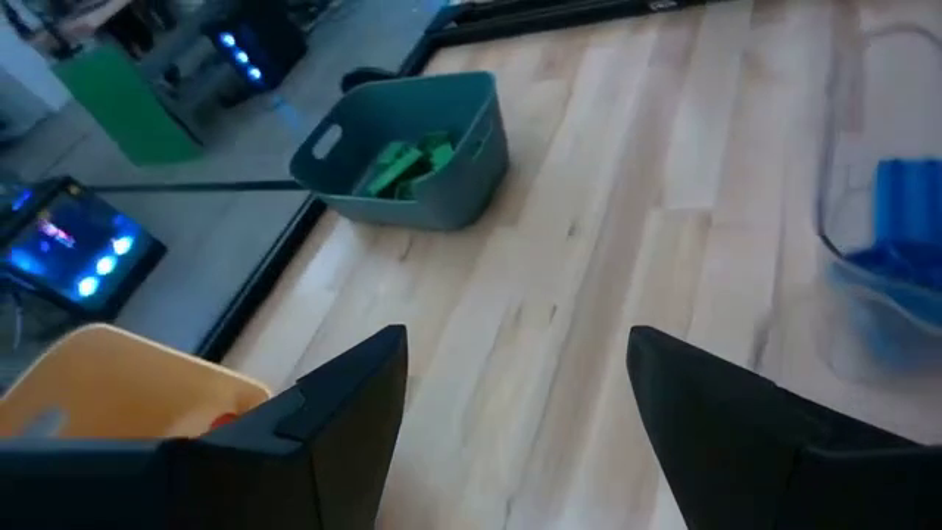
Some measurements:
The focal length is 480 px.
Need the vertical delta between the gripper's pointing axis and the yellow bin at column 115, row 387 in gripper coordinates. (in cm) Answer in JSON. Use signs: + is up.
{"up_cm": -15.8}
What lateral correction lines the TCP up with the yellow bin? (in cm) Answer in JSON. Use signs: + is right.
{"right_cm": -29.2}
Checking: how far is the yellow bin from my camera right now? (in cm) Answer in JSON.
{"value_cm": 36.8}
